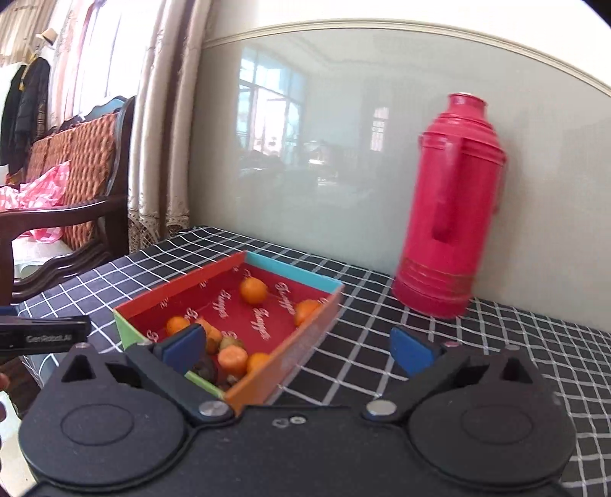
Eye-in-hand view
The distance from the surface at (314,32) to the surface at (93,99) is 1369 mm.
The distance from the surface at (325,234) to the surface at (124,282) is 423 mm.
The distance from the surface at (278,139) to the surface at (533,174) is 565 mm.
